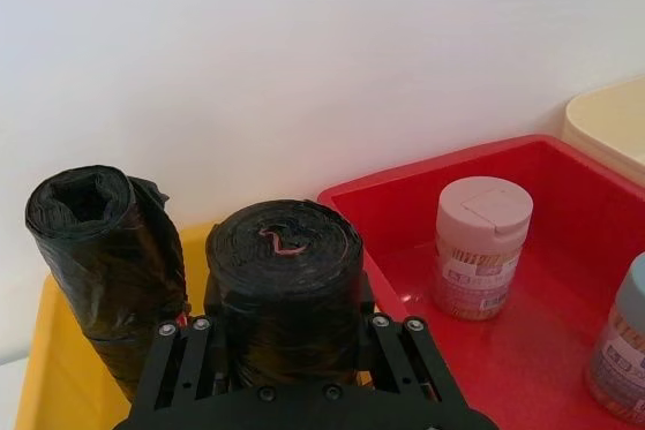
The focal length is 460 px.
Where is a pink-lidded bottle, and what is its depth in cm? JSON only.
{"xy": [485, 212], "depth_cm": 25.9}
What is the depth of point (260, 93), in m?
0.279
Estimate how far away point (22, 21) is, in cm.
21.5
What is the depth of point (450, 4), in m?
0.286
